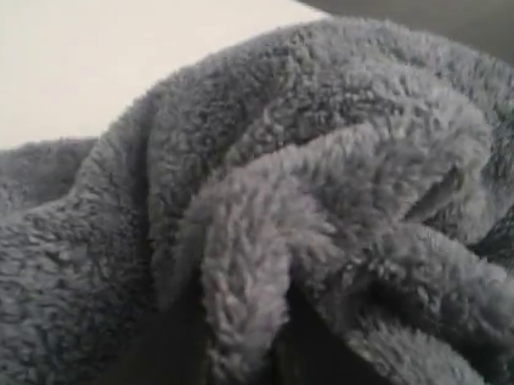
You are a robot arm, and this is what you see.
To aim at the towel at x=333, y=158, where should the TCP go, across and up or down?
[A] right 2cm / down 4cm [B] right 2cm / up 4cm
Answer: [B]
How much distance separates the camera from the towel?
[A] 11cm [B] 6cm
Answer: [A]
